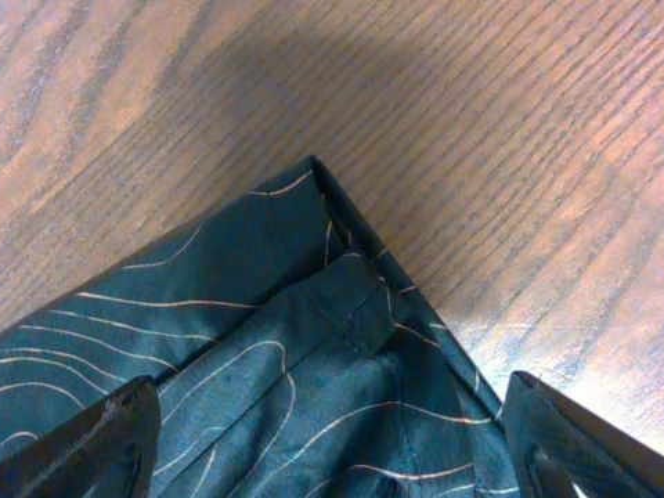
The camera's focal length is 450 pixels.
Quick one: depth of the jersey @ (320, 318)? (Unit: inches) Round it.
5 in
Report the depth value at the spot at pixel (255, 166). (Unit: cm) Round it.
15 cm
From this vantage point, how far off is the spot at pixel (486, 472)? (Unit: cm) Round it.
13 cm
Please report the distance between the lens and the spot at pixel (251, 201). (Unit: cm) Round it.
15 cm
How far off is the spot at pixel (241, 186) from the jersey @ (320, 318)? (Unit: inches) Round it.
2 in
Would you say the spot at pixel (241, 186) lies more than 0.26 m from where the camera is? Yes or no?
no
